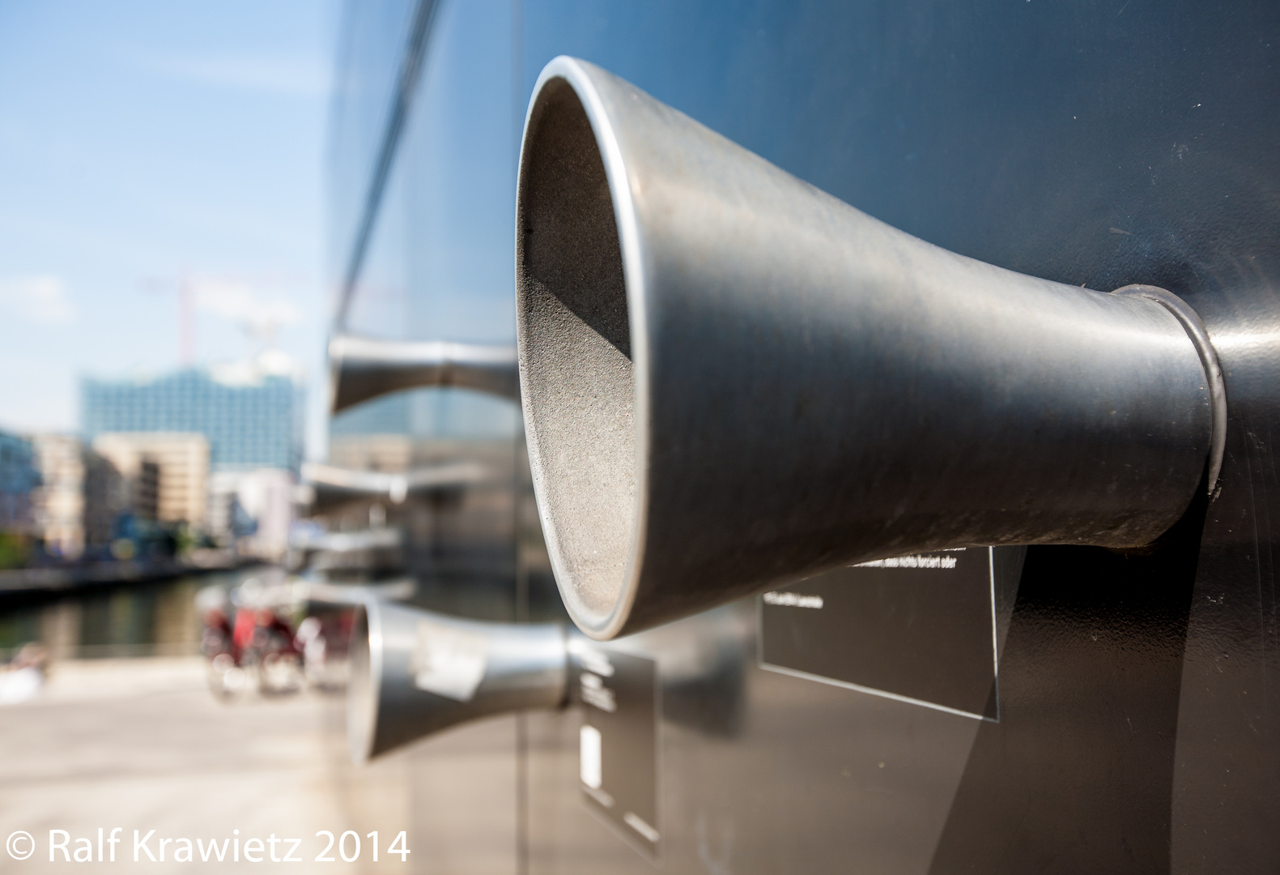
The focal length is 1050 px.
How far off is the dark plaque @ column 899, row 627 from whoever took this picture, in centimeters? Roughly 70.8 centimetres.
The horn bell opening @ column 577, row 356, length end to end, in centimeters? Roughly 27.8 centimetres.
